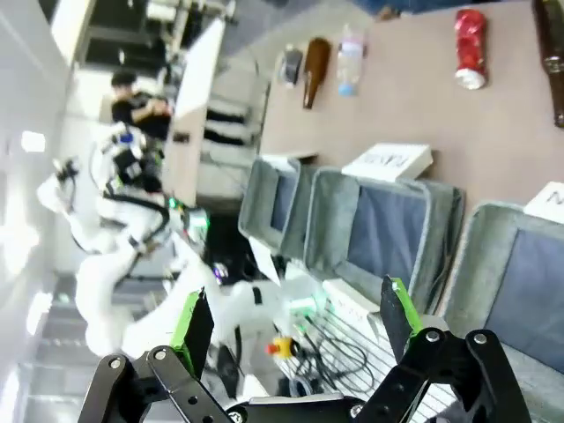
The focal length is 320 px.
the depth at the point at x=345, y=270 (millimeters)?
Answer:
651 mm.
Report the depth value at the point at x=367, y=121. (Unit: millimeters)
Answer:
645 mm.
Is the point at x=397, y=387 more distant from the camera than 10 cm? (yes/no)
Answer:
No.
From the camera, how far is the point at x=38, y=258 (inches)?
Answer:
131.7 in.
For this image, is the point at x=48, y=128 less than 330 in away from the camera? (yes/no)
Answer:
Yes.
